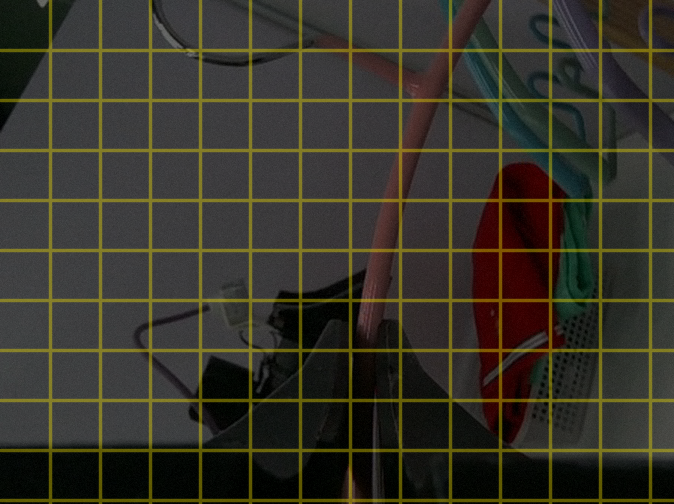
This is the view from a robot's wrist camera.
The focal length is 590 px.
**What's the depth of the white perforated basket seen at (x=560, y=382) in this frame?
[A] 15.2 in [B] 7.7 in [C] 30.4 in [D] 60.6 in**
C

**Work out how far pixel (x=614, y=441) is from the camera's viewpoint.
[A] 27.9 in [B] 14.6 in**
A

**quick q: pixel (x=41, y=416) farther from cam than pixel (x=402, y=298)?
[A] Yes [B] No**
B

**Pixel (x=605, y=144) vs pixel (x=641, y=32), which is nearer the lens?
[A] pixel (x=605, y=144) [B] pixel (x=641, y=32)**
B

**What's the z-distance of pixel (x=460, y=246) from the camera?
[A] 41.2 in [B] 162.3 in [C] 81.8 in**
A

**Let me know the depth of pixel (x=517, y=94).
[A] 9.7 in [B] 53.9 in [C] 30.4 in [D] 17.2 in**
A

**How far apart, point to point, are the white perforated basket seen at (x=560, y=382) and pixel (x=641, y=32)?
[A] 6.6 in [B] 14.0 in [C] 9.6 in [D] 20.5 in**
D

